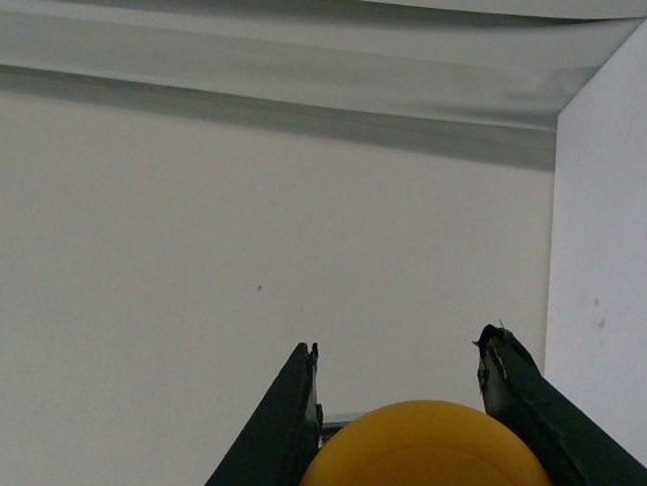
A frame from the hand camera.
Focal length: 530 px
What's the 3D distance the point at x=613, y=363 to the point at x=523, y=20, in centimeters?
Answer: ~38.2 cm
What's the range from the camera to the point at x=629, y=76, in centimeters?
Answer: I'd estimate 58.5 cm.
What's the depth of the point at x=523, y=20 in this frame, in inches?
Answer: The point at x=523, y=20 sits about 22.0 in away.
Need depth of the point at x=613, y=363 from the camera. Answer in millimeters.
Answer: It's 558 mm away.
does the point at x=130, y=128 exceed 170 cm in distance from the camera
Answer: no
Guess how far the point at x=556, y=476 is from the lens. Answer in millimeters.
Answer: The camera is 71 mm from the point at x=556, y=476.
